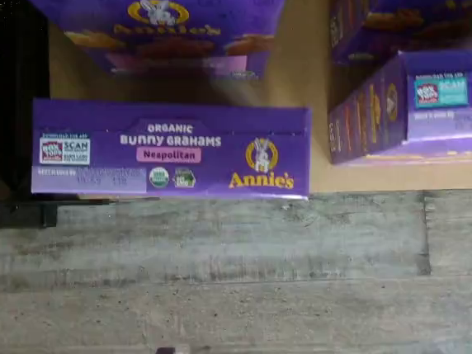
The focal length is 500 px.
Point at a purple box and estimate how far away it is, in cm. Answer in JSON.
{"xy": [155, 16], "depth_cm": 28.2}
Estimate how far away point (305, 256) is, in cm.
50.2
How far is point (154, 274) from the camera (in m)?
0.510
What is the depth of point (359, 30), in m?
0.352
